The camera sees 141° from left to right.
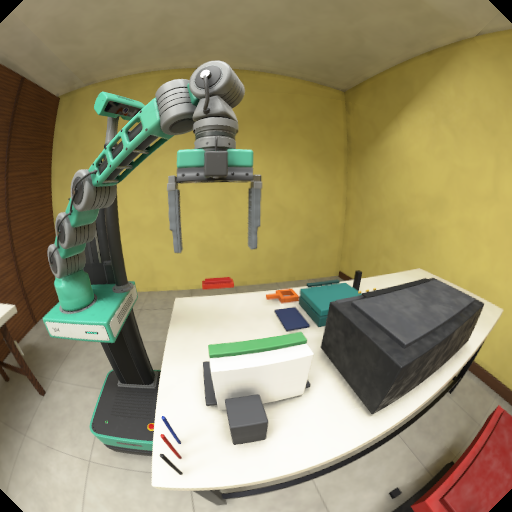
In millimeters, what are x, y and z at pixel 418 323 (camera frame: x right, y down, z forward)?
(419, 174, 403)

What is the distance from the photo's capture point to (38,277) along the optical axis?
158.9 centimetres

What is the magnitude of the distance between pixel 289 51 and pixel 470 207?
247.2 cm

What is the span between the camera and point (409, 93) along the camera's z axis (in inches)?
52.55

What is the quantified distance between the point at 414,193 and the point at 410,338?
205.3 centimetres

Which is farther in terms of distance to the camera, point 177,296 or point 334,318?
point 177,296

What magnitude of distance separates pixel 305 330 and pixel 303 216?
227.6cm

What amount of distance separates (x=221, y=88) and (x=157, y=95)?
0.12m

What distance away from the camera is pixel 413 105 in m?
1.35

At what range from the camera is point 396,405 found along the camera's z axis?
36.7 centimetres

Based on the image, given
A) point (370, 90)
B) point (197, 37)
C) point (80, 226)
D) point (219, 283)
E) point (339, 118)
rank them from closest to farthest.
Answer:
point (80, 226), point (219, 283), point (197, 37), point (370, 90), point (339, 118)

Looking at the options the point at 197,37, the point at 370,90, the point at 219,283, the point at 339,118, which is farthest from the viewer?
the point at 339,118

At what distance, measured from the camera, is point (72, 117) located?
159.7 centimetres

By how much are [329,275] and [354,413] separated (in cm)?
298.1

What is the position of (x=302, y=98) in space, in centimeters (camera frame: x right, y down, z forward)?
(65.5, -221.9, 230.1)

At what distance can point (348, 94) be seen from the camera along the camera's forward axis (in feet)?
7.54

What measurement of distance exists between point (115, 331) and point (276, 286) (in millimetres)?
2476

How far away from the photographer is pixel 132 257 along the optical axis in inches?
94.96

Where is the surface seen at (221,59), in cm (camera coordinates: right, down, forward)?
(-42.6, -242.4, 173.2)

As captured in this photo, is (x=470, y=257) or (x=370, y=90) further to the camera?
(x=370, y=90)

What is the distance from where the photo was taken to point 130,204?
7.296 feet

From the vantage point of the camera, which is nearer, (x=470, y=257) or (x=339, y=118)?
(x=470, y=257)

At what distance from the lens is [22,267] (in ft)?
4.25
